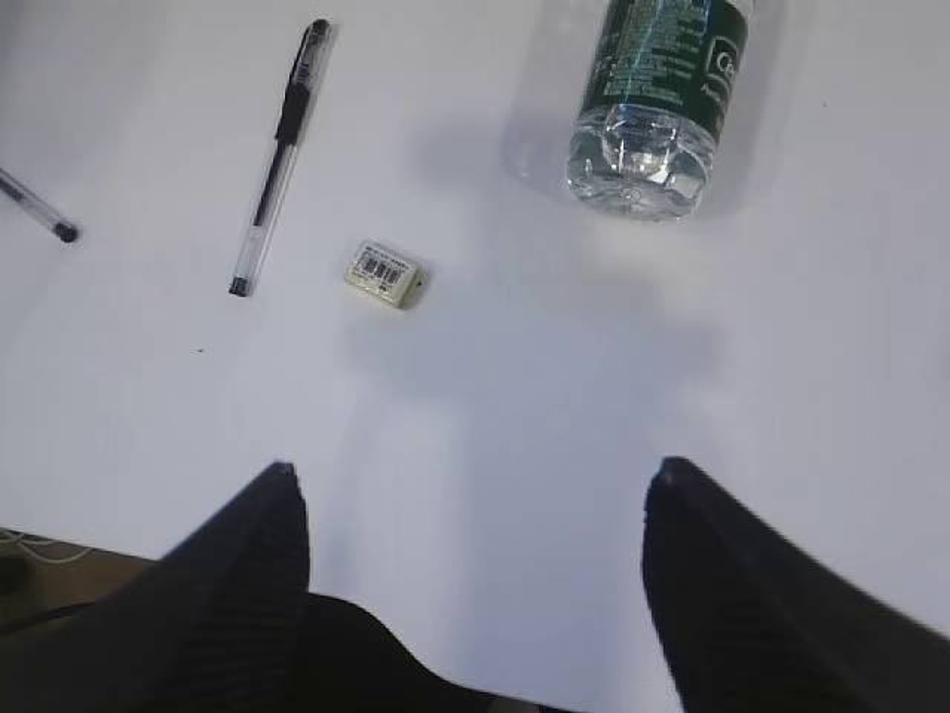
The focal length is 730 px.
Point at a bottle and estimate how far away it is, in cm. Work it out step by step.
Location: (644, 141)
Edge pixels: (589, 82), (724, 118)
Apparent size = sqrt((724 - 589)^2 + (118 - 82)^2) = 140 px
Physical size: about 5.7 cm
Depth = focal length * physical size / apparent size = 730 * 5.7 / 140 = 29.7 cm
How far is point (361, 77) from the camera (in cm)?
38.0
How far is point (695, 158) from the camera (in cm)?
29.1
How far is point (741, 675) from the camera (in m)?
0.083
